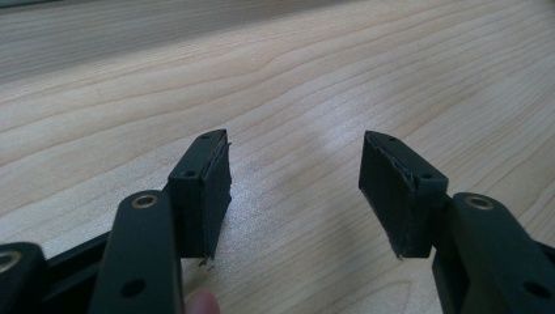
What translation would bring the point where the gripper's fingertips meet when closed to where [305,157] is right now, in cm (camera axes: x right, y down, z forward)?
(0.3, -0.2, 2.2)

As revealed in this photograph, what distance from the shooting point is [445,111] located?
0.170m

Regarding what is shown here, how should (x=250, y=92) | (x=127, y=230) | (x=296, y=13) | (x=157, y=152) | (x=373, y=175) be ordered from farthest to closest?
(x=296, y=13)
(x=250, y=92)
(x=157, y=152)
(x=373, y=175)
(x=127, y=230)

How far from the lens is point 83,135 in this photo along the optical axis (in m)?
0.114

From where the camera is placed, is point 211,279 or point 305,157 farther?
point 305,157

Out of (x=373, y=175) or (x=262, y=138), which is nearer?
(x=373, y=175)

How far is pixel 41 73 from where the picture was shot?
122 mm

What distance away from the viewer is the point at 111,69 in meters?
0.131

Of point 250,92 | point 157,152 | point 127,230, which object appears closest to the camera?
point 127,230

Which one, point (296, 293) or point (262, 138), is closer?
point (296, 293)

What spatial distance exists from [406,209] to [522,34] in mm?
259

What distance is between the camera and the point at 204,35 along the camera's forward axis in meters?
0.154

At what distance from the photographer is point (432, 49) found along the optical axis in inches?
7.75

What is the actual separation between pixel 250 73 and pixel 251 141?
0.041 metres

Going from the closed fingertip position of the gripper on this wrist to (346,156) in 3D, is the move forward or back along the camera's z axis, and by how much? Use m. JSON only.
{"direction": "forward", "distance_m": 0.027}

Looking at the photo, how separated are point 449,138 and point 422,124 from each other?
0.018 metres

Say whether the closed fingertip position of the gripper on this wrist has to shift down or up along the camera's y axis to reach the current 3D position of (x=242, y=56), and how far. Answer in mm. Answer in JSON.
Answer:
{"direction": "up", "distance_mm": 56}

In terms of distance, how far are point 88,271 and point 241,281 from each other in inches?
2.10

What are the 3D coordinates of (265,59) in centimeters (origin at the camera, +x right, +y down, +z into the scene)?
(-0.7, -5.4, 15.6)

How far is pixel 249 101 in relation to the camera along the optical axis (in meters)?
0.141

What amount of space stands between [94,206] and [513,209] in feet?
0.641

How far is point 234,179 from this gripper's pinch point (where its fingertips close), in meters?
0.030

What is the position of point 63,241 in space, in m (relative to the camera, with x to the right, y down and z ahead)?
(-0.073, 0.029, 0.096)

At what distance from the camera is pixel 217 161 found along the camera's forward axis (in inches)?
3.40

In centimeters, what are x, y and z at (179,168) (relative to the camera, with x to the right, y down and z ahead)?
(-2.6, 0.3, 7.7)

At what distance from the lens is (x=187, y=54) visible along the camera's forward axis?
14.5 cm

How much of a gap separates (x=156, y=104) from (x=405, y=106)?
134mm
